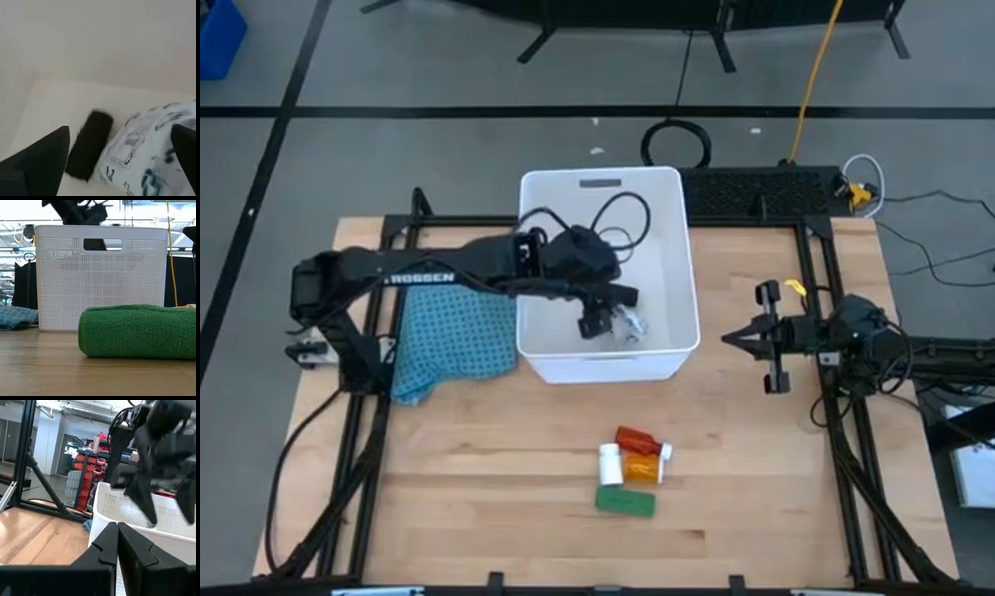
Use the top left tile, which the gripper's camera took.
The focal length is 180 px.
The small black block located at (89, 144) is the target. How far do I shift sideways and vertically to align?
left by 3.2 cm and down by 10.8 cm

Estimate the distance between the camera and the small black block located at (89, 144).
~28.3 cm

